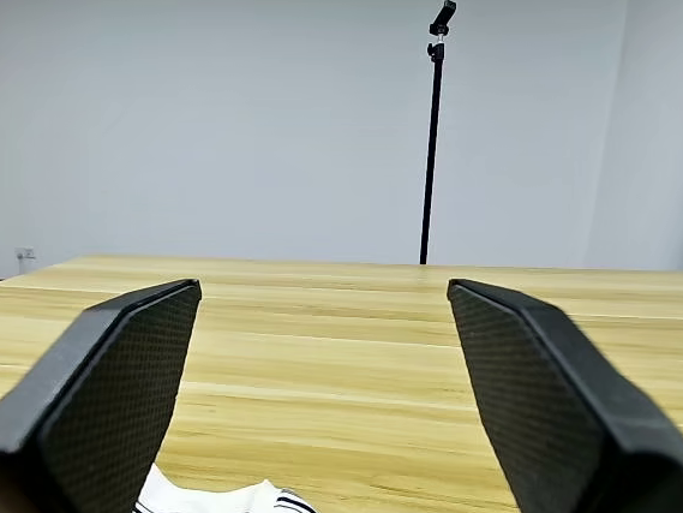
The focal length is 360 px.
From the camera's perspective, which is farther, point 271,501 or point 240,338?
point 240,338

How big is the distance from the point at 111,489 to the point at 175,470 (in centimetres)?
27.2

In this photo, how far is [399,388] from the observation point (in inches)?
15.29

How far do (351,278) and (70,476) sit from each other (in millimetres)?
708

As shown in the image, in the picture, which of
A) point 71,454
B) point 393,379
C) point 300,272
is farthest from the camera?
point 300,272

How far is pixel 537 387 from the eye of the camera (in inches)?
2.53

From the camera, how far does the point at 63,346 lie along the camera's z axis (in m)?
0.06

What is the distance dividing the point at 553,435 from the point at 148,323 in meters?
0.08

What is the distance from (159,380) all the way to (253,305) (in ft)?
1.82

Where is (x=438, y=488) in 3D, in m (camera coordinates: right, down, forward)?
(0.072, 0.172, 0.269)

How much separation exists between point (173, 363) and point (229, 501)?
226 mm

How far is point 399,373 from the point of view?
42.0cm

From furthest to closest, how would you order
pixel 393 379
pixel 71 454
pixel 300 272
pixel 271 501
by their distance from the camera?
1. pixel 300 272
2. pixel 393 379
3. pixel 271 501
4. pixel 71 454

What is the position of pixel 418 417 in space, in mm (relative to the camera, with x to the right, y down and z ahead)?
(73, 153, 345)

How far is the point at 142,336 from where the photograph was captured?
0.07 metres

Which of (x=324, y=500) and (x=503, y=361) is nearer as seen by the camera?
(x=503, y=361)

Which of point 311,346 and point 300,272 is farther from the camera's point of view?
point 300,272

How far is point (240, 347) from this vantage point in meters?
0.48

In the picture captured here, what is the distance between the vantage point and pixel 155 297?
3.14 inches

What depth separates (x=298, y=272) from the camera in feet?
2.65

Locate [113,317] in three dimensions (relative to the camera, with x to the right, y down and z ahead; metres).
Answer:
(-0.044, 0.012, 0.068)

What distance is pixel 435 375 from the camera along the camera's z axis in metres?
0.41
